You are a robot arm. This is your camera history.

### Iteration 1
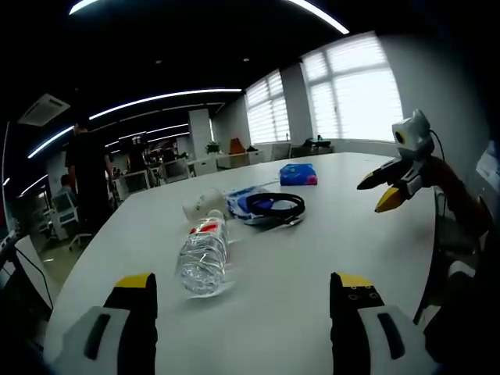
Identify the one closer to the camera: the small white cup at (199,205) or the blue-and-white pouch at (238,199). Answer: small white cup
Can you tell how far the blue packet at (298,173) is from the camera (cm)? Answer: 57.7
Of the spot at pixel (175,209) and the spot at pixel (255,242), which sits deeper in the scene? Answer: spot at pixel (175,209)

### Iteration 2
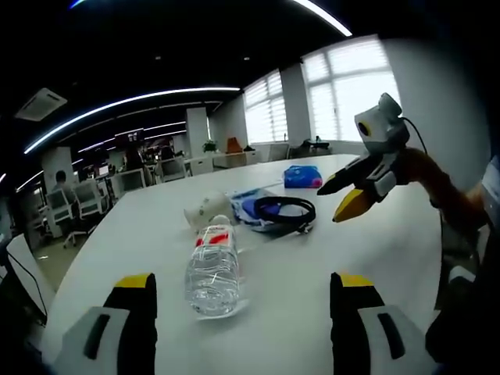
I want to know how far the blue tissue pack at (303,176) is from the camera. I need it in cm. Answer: 55.6

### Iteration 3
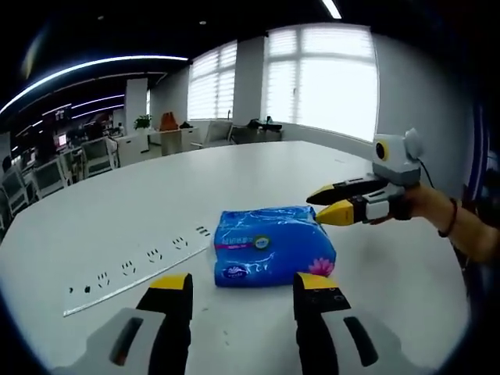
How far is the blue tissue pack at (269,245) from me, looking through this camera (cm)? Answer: 16.4
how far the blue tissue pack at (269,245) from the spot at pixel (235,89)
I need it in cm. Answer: 310.8
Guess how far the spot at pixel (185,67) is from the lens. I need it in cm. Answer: 330.9
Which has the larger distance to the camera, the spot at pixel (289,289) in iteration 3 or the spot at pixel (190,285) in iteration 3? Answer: spot at pixel (289,289) in iteration 3
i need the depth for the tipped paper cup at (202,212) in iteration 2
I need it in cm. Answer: 31.2
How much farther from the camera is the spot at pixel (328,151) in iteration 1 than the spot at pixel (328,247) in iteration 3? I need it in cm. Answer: 211.3
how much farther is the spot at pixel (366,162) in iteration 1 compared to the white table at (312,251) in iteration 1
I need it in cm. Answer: 70.6
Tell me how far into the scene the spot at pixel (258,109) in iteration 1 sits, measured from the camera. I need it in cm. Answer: 406.1
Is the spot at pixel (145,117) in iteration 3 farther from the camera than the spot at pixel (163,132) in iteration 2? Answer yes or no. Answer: No.
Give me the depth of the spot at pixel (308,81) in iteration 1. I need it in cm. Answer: 236.3
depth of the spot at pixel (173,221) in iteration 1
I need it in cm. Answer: 39.9
